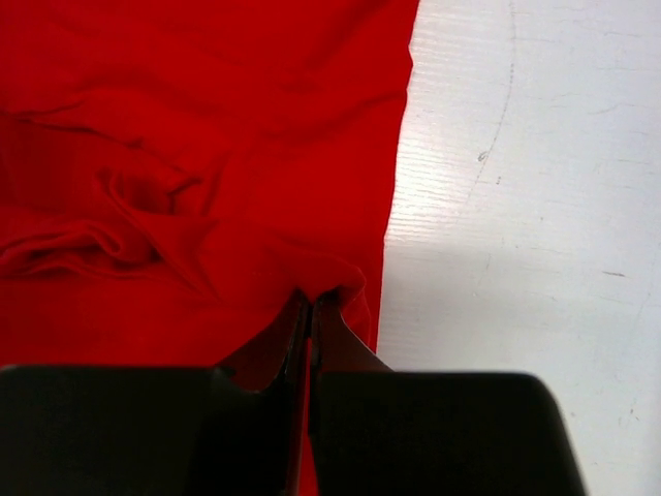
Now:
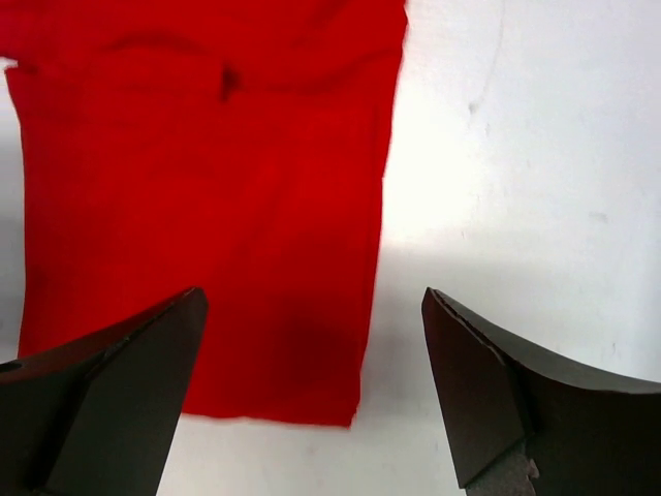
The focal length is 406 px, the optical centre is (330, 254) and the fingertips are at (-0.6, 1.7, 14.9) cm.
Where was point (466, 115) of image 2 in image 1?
[475, 166]
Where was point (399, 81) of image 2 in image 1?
[404, 127]
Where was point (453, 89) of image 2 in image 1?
[462, 138]
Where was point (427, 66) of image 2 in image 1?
[434, 112]
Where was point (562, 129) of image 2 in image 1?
[575, 182]
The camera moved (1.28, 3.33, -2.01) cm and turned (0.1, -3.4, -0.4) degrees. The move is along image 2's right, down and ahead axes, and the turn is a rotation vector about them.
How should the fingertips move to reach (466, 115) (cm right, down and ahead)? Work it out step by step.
Same point in image 1: (475, 166)
Lens distortion: small
With the camera's turn undone = (475, 166) rotated by (-0.1, 3.4, 0.4) degrees = (503, 166)
Shift in y = 166 − 115 = 51 px
Pixels from centre = 166 − 254 = -88 px
Depth = (focal length × move down − pixels from centre × move ahead) / shift = (406 × 3.33 − (-88) × (-2.01)) / 51 = (1351.98 − 176.88) / 51 = 1175.1 / 51 = 23.0 cm
Right of the camera = (x − centre x) × depth / focal length = (466 − 330) × 23.0 / 406 = 7.7 cm
Down from the camera = (y − centre y) × depth / focal length = (115 − 254) × 23.0 / 406 = -7.9 cm
Offset = (right, down, depth) − fingertips = (7.7, -7.9, 23.0) − (-0.6, 1.7, 14.9) = (8.3, -9.6, 8.1) cm
Between the fingers? no
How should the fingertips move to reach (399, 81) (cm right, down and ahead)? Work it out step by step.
Same point in image 1: (404, 127)
Lens distortion: small
With the camera's turn undone = (404, 127) rotated by (-0.1, 3.4, 0.4) degrees = (430, 127)
Shift in y = 127 − 81 = 46 px
Pixels from centre = 127 − 254 = -127 px
Depth = (focal length × move down − pixels from centre × move ahead) / shift = (406 × 3.33 − (-127) × (-2.01)) / 46 = (1351.98 − 255.27) / 46 = 1096.71 / 46 = 23.8 cm
Right of the camera = (x − centre x) × depth / focal length = (399 − 330) × 23.8 / 406 = 4.0 cm
Down from the camera = (y − centre y) × depth / focal length = (81 − 254) × 23.8 / 406 = -10.1 cm
Offset = (right, down, depth) − fingertips = (4.0, -10.1, 23.8) − (-0.6, 1.7, 14.9) = (4.6, -11.8, 8.9) cm
Between the fingers? no
